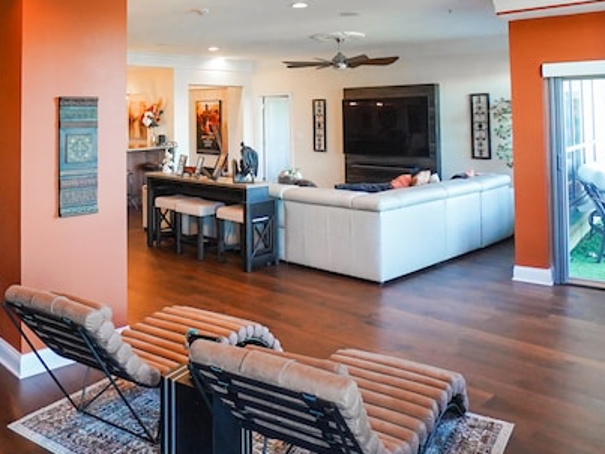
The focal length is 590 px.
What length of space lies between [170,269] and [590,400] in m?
4.45

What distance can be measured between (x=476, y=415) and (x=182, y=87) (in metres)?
8.83

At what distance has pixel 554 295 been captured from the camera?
208 inches

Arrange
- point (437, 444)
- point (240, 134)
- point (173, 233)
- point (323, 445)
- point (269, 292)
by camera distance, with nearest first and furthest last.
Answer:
point (323, 445), point (437, 444), point (269, 292), point (173, 233), point (240, 134)

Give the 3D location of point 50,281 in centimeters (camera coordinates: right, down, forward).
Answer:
(-161, 35, 380)

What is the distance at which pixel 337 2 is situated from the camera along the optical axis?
19.2ft

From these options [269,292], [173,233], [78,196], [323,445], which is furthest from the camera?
[173,233]

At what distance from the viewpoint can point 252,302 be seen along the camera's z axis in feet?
17.2

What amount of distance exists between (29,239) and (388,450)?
264 centimetres

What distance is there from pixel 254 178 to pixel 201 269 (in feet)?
4.06

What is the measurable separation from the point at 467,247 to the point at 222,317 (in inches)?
167

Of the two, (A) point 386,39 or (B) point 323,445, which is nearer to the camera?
(B) point 323,445

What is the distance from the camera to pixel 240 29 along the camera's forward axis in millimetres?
7542

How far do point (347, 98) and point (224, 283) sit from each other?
5.87m

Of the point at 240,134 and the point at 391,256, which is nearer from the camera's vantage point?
the point at 391,256

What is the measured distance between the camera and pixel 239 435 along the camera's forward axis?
2610 mm

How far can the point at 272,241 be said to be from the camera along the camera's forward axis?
6.64 meters

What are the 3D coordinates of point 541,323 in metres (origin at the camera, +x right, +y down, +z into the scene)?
(1.84, 0.74, 4.52)

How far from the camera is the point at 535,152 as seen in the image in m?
5.56

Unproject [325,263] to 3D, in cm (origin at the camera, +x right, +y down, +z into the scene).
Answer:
(24, 39, 625)

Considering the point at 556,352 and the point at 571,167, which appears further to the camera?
the point at 571,167

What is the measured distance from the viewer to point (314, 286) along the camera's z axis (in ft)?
18.9

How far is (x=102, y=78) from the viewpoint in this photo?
12.9 ft
